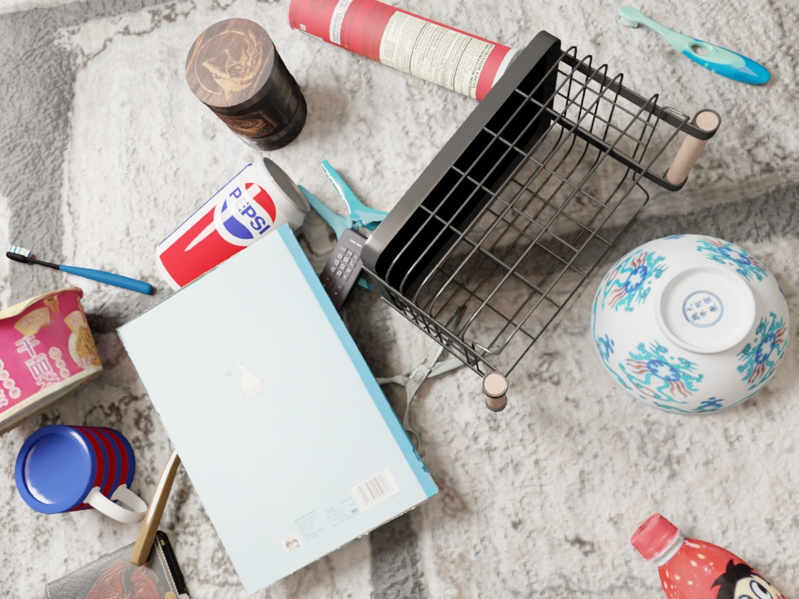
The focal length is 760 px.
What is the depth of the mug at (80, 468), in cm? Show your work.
Opposite edges: (14, 471), (135, 471)
Real size parallel to the image plane ≈ 10.7 cm
Apparent size = 135 - 14 = 121 px
Distance = focal length × real size / apparent size = 760 × 10.7 / 121 = 67.2 cm
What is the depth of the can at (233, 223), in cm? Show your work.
Opposite edges: (158, 266), (295, 184)
Real size parallel to the image plane ≈ 14.2 cm
Apparent size = √((295 - 158)² + (266 - 184)²) = 160 px
Distance = focal length × real size / apparent size = 760 × 14.2 / 160 = 67.5 cm
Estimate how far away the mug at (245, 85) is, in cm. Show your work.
Opposite edges: (208, 27), (280, 148)
Real size parallel to the image plane ≈ 12.8 cm
Apparent size = √((280 - 208)² + (148 - 27)²) = 141 px
Distance = focal length × real size / apparent size = 760 × 12.8 / 141 = 69.0 cm
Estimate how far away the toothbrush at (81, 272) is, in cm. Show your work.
Opposite edges: (7, 251), (154, 292)
Real size parallel to the image plane ≈ 15.1 cm
Apparent size = √((154 - 7)² + (292 - 251)²) = 153 px
Distance = focal length × real size / apparent size = 760 × 15.1 / 153 = 75.0 cm
